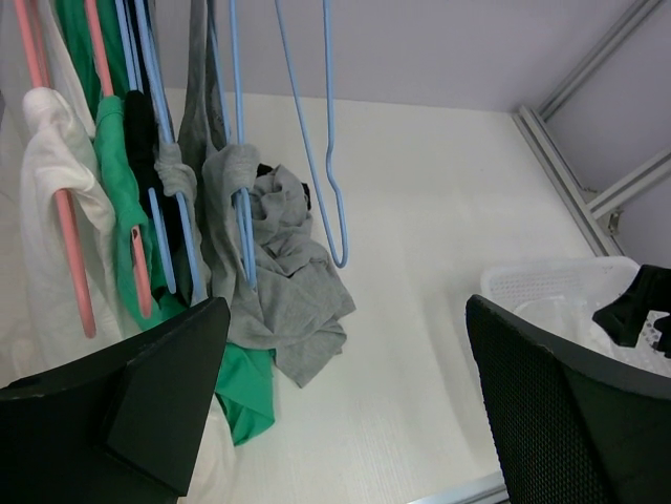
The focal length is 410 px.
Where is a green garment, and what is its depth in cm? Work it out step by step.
Pixel: (243, 389)
Edge pixels: (242, 348), (246, 442)
Apparent span = √((246 − 242)² + (442 − 348)²) = 94 px
True span ≈ 10.9 cm
Depth = focal length × true span / apparent span = 410 × 10.9 / 94 = 47.5 cm
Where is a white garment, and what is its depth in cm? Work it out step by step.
Pixel: (59, 158)
Edge pixels: (21, 229), (113, 224)
Apparent span = √((113 − 21)² + (229 − 224)²) = 92 px
True span ≈ 4.3 cm
Depth = focal length × true span / apparent span = 410 × 4.3 / 92 = 19.2 cm
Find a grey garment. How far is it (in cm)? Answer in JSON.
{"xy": [297, 305], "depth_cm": 50.9}
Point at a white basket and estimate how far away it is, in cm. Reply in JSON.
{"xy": [592, 282], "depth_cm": 71.3}
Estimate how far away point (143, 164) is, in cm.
22.0
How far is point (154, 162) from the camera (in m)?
0.226
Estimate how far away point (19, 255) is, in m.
0.454
